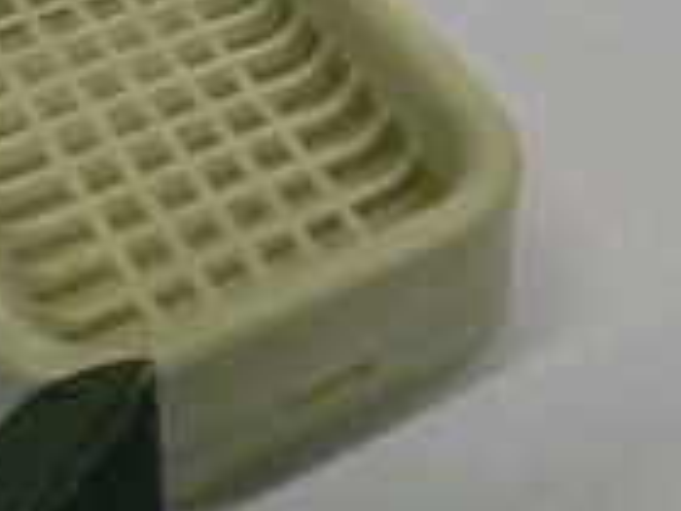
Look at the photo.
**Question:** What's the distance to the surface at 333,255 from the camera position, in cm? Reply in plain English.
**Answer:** The surface at 333,255 lies at roughly 14.6 centimeters from the camera.

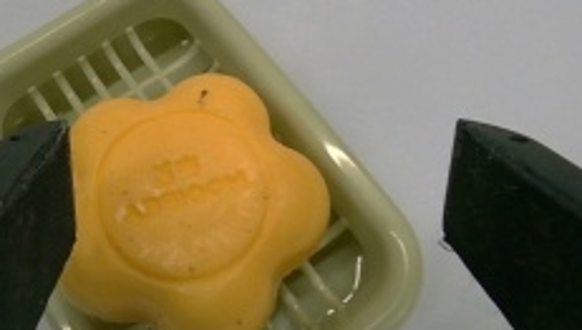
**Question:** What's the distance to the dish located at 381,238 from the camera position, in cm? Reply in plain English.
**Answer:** The dish located at 381,238 lies at roughly 14.0 centimeters from the camera.

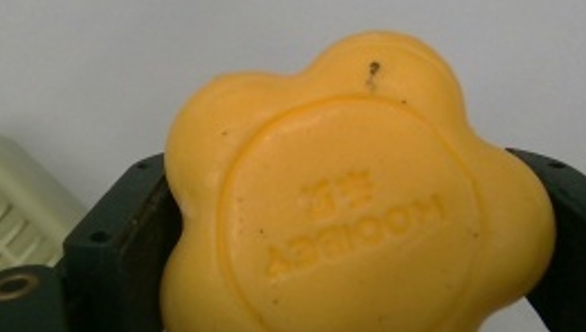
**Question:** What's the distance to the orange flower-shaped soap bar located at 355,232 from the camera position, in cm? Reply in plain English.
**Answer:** The orange flower-shaped soap bar located at 355,232 lies at roughly 6.5 centimeters from the camera.

